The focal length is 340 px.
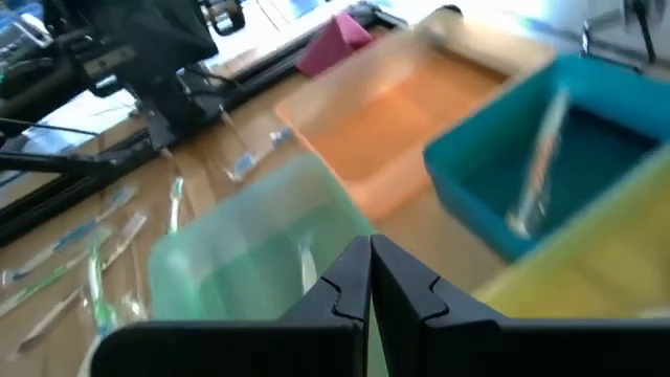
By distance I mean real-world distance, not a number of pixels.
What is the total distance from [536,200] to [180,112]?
485mm

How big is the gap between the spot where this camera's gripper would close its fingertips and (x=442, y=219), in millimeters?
230

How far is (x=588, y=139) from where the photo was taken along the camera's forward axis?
329mm

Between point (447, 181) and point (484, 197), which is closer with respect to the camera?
point (447, 181)

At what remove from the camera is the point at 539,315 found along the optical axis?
249 mm

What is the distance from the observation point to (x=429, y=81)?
0.453m

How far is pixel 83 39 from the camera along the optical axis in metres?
0.306

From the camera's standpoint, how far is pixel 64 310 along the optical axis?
38.3cm

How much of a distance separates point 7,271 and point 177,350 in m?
0.609

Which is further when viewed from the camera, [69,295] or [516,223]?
[69,295]

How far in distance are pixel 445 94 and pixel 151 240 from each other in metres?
0.407

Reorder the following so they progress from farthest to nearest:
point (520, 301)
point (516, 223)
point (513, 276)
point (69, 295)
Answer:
point (69, 295) → point (516, 223) → point (520, 301) → point (513, 276)

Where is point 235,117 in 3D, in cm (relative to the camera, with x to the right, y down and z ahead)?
(-16.8, -11.1, 53.4)

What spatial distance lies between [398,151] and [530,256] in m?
0.208

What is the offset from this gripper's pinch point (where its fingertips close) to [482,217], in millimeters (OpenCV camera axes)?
(94, 3, 144)

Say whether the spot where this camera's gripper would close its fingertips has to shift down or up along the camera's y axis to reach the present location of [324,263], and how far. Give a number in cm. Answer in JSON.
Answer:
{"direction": "down", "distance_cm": 5.4}

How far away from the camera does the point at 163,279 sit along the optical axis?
0.315 metres

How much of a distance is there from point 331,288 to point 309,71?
512mm

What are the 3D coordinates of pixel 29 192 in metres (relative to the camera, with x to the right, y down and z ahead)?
(-0.500, 0.006, 0.539)

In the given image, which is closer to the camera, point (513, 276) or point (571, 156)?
point (513, 276)

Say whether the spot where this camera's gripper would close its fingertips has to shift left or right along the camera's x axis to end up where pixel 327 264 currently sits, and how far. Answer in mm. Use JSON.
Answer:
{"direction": "left", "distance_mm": 25}

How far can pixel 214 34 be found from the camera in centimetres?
38.6

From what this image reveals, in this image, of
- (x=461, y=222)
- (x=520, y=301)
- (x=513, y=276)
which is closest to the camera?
(x=513, y=276)

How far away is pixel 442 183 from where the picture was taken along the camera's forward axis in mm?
287

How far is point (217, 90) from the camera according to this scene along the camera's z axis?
1.805 feet

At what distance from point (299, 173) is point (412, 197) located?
0.382ft

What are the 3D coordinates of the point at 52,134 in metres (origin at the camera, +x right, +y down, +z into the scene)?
(-0.581, -0.108, 0.677)
